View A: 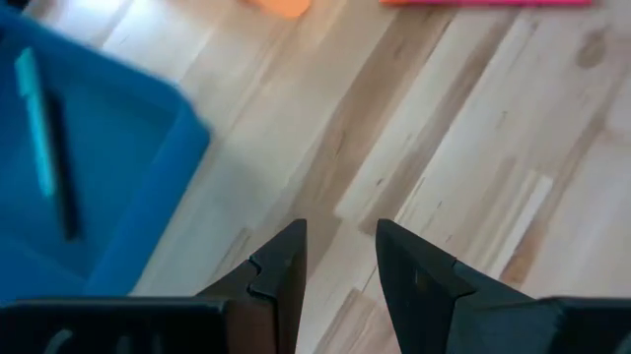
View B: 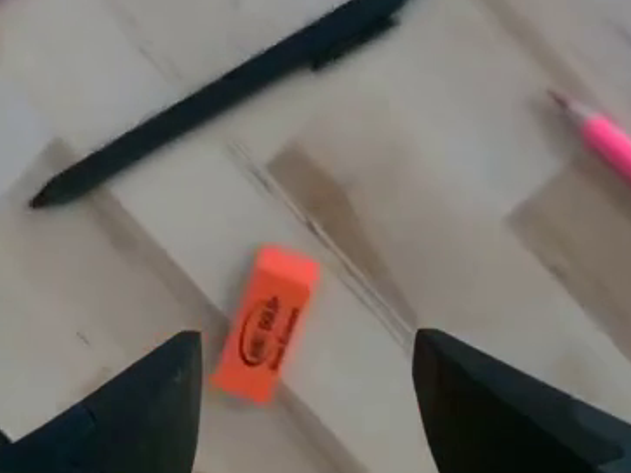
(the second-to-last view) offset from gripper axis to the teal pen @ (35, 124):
10.3 inches to the left, then 0.2 inches up.
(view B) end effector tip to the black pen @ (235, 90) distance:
3.9 inches.
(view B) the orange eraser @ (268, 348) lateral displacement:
0.3 inches to the left.
